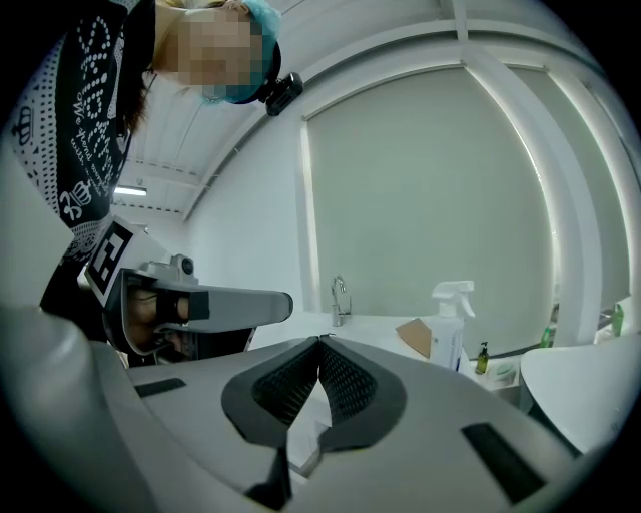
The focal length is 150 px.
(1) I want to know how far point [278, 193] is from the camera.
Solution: 119.2 cm
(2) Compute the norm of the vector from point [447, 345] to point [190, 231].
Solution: 424.2 cm
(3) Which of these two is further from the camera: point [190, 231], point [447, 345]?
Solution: Point [190, 231]
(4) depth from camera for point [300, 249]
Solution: 102.9 cm
